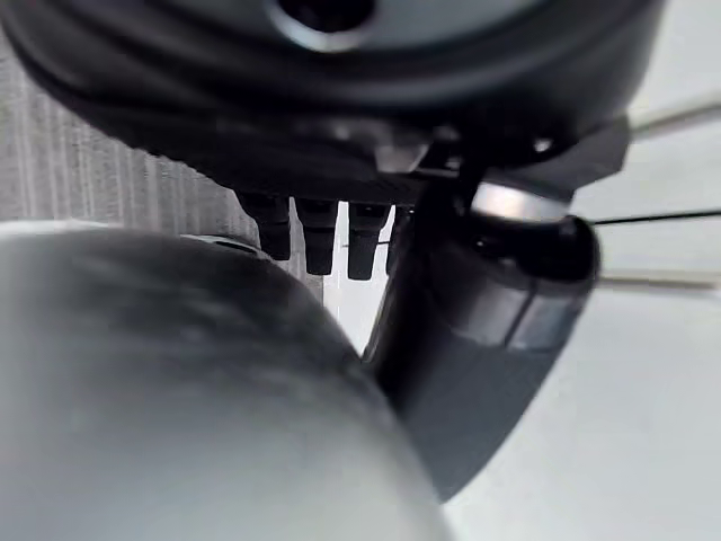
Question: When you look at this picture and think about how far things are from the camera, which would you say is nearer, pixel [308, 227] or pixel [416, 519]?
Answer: pixel [416, 519]

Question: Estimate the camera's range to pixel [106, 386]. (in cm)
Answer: 5.4cm

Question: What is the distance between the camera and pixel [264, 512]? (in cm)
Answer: 5.1cm

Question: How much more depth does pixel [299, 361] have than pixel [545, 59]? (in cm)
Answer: 3.4cm

